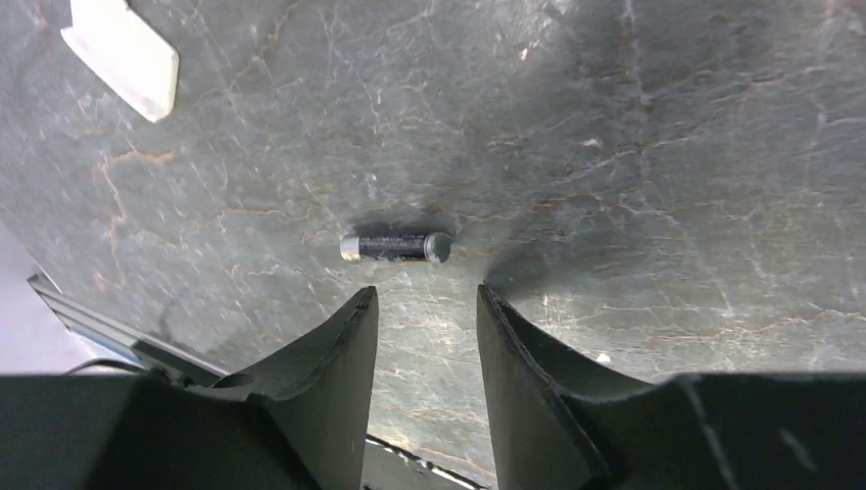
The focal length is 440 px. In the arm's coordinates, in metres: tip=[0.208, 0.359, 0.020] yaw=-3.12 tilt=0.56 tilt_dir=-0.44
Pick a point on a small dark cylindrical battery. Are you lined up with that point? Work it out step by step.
Small dark cylindrical battery: pixel (425, 247)
Going straight down, the gripper lands at: (442, 277)
Offset right in the image: about -0.001 m
Offset up in the image: about 0.020 m
Image right, in the arm's axes = (cos(yaw), sin(yaw)) = (cos(-3.12), sin(-3.12)) = (-1.000, -0.022)
Image up, in the arm's axes = (-sin(yaw), cos(yaw)) = (0.022, -1.000)
Move = offset right * image right + offset up * image up = -0.001 * (-1.000, -0.022) + 0.020 * (0.022, -1.000) = (0.001, -0.020) m
Target = tip + move = (0.208, 0.359) + (0.001, -0.020) = (0.209, 0.339) m
Distance to move = sqrt(0.001^2 + (-0.020)^2) = 0.02002 m
Lined up (within 0.02 m)? 0.02002 >= 0.02, so no
